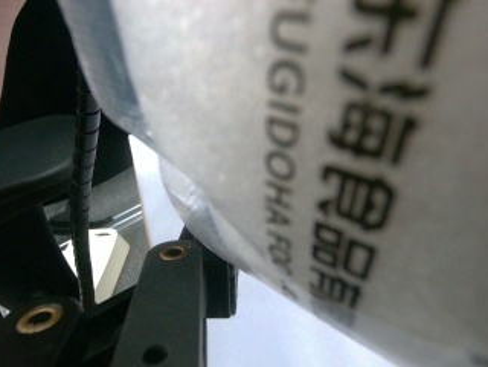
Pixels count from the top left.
Q1. Which is the far one, point (x=25, y=141) or point (x=95, y=238)? Tell me briefly.
A1. That would be point (x=95, y=238).

Q2. Camera distance of point (x=275, y=294) (millimeters)? Tell me briefly.
A2. Roughly 209 mm from the viewpoint.

Q3. How far from the camera would you say point (x=107, y=191) is (millimeters)? Tell me briefly.
A3. Depth: 1356 mm.

Q4. Compared to point (x=222, y=349), how much farther from the lens is point (x=142, y=155) (millimeters)? Tell me briefly.
A4. Looks like 155 mm.

Q5. How far is point (x=46, y=143) from me, looking through this camera (millimeters)? Tell me briefly.
A5. The depth is 251 mm.

Q6. Distance from point (x=107, y=191) to point (x=142, y=155) (millimeters)? Tell me briefly.
A6. 1095 mm or so.

